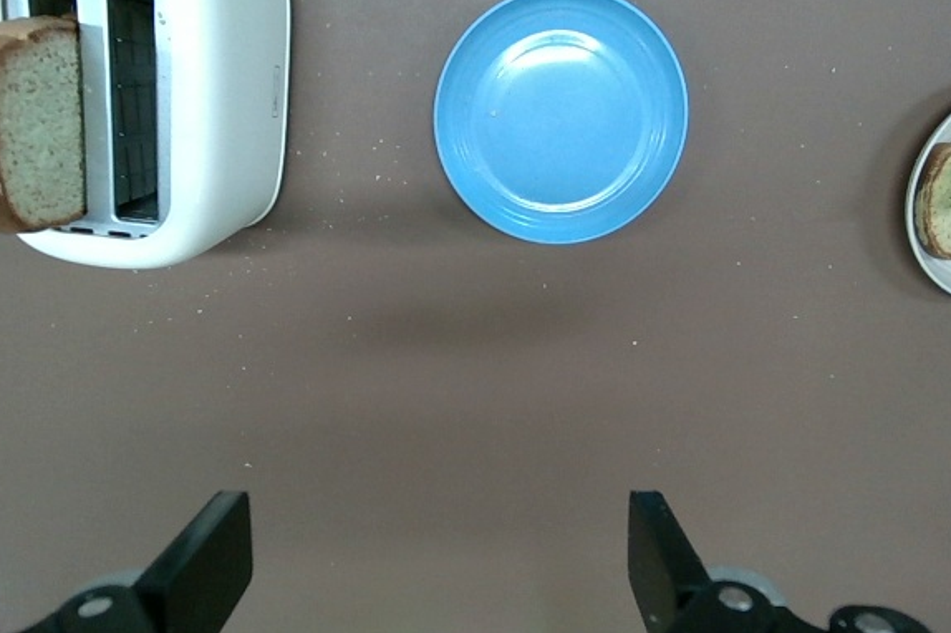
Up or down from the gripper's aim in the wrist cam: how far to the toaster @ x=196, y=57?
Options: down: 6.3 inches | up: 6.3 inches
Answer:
up: 6.3 inches
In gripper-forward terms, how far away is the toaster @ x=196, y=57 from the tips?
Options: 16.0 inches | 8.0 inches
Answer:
8.0 inches
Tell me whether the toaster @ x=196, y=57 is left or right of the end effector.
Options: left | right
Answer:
left
